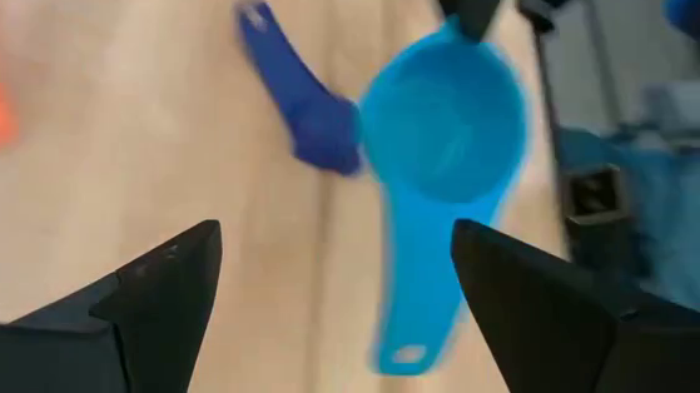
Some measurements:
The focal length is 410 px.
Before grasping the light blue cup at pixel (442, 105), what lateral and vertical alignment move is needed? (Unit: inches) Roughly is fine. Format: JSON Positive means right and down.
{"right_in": 2, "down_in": -1}

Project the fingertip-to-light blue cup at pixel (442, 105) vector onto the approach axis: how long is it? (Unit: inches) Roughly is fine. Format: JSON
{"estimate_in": 3}

